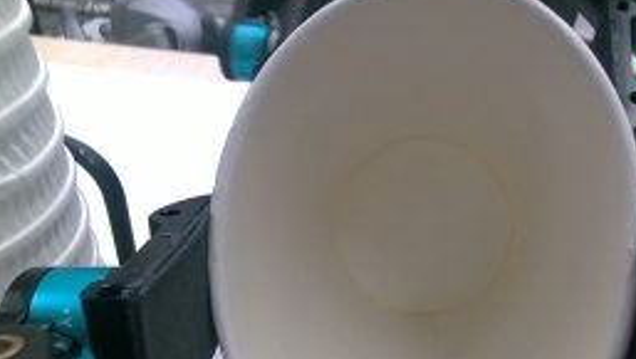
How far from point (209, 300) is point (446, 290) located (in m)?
0.050

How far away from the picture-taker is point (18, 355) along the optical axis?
0.062 metres

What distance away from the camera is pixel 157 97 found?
503 mm

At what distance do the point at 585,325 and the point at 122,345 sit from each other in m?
0.070

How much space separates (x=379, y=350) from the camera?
0.333 feet

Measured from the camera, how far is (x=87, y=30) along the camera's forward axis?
7.536ft

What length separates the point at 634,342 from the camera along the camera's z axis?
3.14 inches

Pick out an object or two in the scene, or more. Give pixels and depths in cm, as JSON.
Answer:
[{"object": "cup", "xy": [426, 248], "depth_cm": 11.0}]

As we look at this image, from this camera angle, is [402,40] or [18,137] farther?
[18,137]

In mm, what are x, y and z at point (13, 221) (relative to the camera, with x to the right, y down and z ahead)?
(-71, 10, 130)

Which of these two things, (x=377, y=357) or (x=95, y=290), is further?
(x=377, y=357)

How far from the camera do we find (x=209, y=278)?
8.9cm

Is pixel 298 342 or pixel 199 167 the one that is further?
pixel 199 167

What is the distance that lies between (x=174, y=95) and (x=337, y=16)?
44.7 centimetres

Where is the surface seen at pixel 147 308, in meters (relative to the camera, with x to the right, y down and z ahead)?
(-0.022, 0.017, 0.070)

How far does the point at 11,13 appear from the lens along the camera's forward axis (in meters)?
0.124

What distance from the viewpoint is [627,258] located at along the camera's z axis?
7.9 centimetres

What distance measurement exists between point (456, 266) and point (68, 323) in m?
0.072
